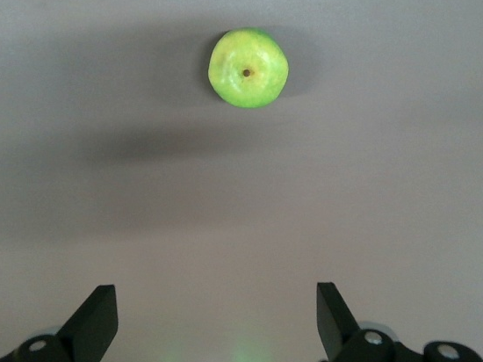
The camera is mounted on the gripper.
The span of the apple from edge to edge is 7.8 centimetres.
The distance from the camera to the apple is 33.3 centimetres.
